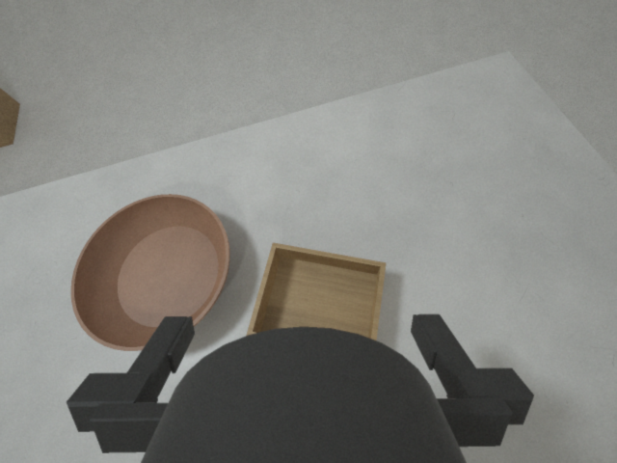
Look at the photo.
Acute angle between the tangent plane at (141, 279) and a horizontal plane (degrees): 0
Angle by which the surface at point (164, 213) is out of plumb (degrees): 36
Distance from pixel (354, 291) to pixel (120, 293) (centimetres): 19.5
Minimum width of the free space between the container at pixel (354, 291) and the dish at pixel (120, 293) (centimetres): 2.7
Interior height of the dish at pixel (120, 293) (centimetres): 2.6
